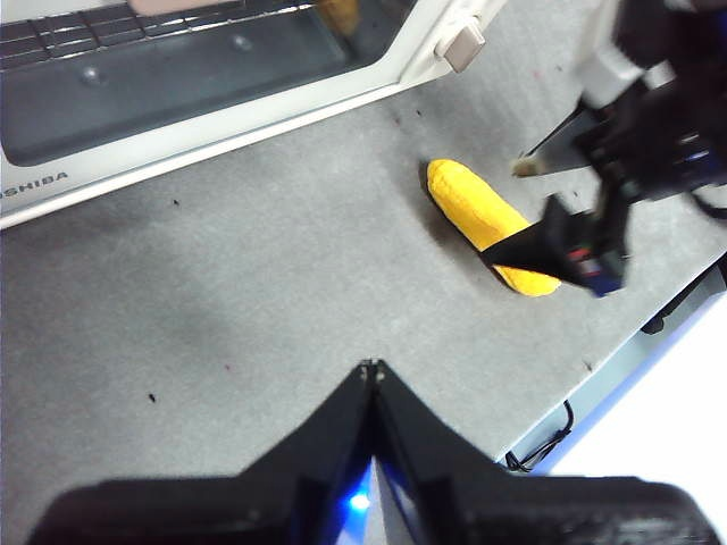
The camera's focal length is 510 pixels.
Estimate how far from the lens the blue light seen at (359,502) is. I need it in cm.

10.0cm

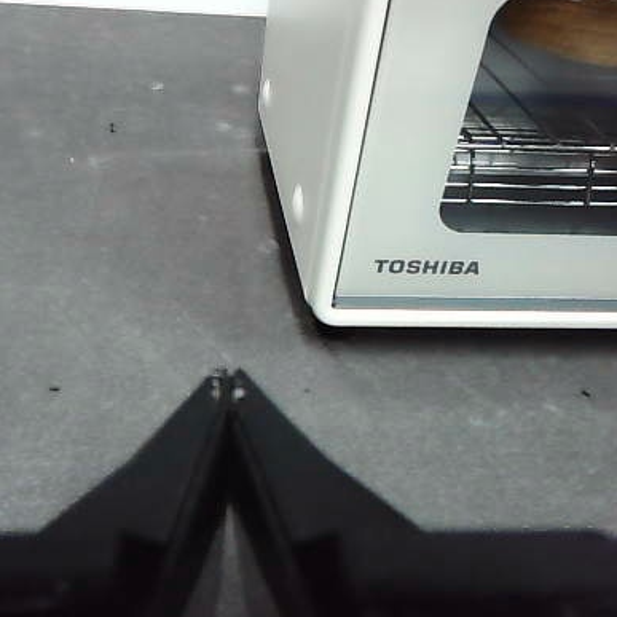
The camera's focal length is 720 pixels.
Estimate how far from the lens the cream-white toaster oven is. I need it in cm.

22.5cm

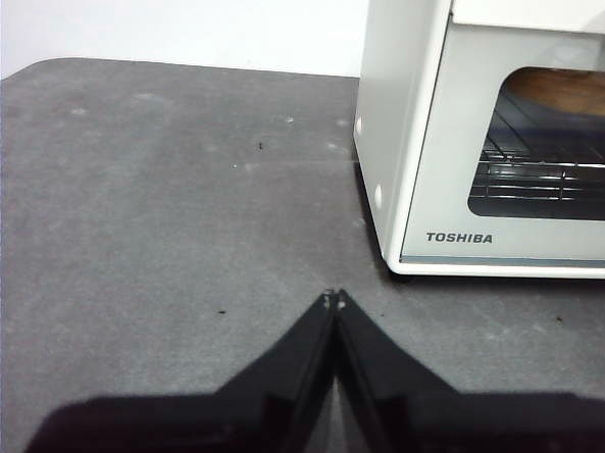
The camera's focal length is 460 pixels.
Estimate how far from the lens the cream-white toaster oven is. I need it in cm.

22.2cm

